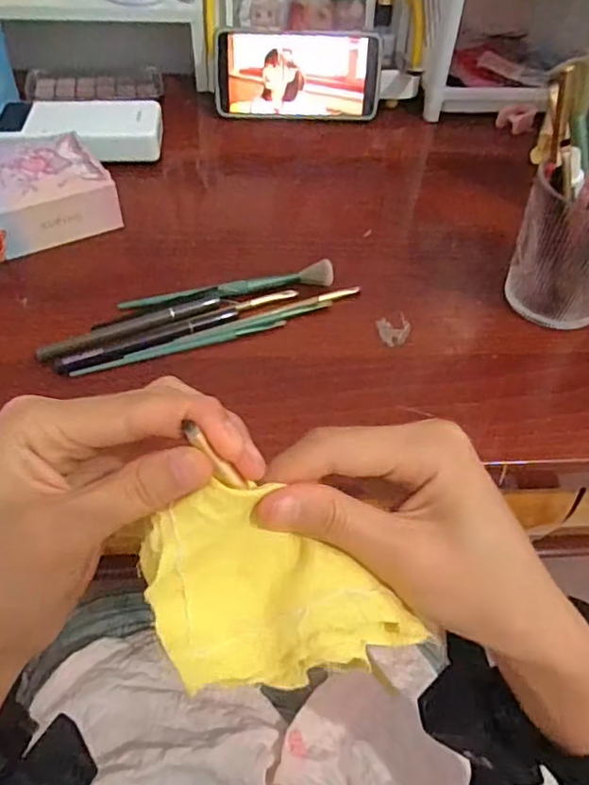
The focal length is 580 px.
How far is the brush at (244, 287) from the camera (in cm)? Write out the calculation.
Opposite edges: (120, 303), (333, 278)
Physical size across the view ≈ 15.8 cm
Apparent size = sqrt((333 - 120)^2 + (303 - 278)^2) = 214 px
Distance from the camera = focal length * physical size / apparent size = 580 * 15.8 / 214 = 42.8 cm
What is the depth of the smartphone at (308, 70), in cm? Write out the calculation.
Opposite edges: (215, 73), (380, 76)
Physical size across the view ≈ 16.8 cm
Apparent size = sqrt((380 - 215)^2 + (76 - 73)^2) = 165 px
Distance from the camera = focal length * physical size / apparent size = 580 * 16.8 / 165 = 59.1 cm
